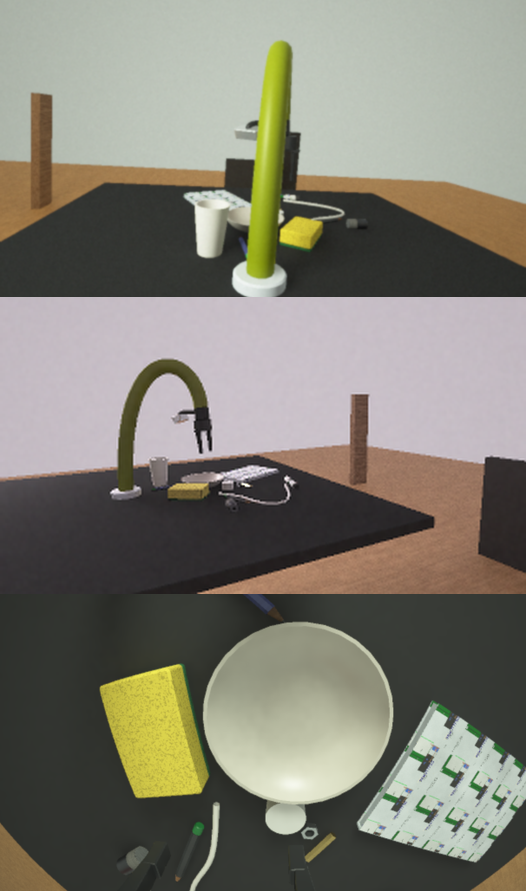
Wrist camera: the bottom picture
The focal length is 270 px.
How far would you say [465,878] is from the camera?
314 millimetres

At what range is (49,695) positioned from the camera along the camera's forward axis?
24.8 cm

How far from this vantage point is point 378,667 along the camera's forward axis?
7.28 inches

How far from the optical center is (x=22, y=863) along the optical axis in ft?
5.118

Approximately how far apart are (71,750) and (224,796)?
0.196 m

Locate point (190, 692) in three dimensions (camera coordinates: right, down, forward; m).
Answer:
(-0.065, -0.045, 0.237)

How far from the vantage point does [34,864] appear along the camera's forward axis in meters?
1.515

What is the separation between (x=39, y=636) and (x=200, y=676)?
212 mm

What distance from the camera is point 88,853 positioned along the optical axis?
340 mm

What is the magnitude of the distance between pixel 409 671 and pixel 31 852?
67.0 cm

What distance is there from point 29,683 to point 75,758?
4.45 inches

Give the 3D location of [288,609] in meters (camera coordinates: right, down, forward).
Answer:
(0.020, -0.109, 0.205)

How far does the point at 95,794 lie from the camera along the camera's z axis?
29.2cm

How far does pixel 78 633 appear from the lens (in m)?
0.221

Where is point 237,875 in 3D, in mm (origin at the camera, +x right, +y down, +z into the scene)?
(-35, 169, 321)

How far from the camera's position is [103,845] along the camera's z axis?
0.327 meters
